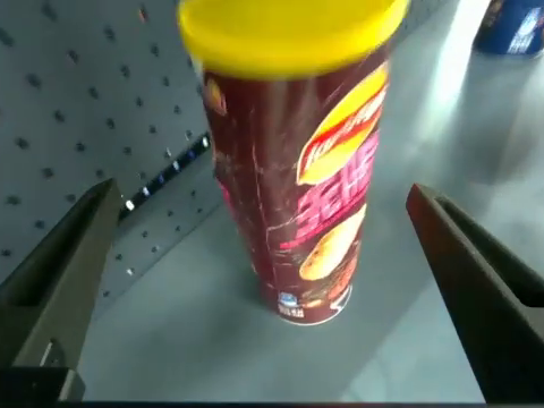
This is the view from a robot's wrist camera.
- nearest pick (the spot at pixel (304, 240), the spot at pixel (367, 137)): the spot at pixel (367, 137)
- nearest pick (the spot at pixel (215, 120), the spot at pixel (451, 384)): the spot at pixel (215, 120)
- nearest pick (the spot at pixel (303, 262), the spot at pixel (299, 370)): the spot at pixel (303, 262)
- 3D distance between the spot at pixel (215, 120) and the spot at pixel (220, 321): 7.0 inches
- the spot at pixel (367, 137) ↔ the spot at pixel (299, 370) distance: 6.6 inches
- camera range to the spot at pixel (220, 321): 10.8 inches
